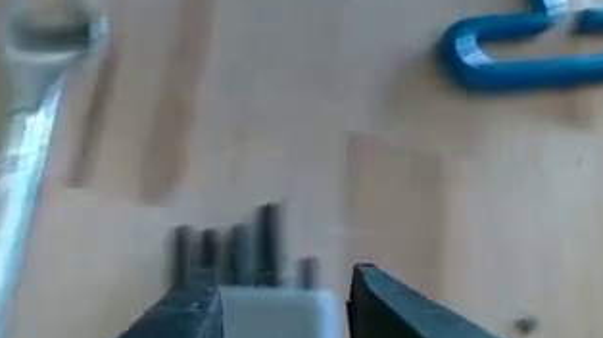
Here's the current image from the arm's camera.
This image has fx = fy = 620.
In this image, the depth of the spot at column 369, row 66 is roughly 7.7 in.
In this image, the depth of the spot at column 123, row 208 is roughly 5.9 in.
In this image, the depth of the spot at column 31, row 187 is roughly 5.7 in.
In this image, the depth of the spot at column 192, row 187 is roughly 6.3 in.
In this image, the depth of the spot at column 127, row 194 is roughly 6.0 in.
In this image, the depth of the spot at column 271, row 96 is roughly 7.0 in.
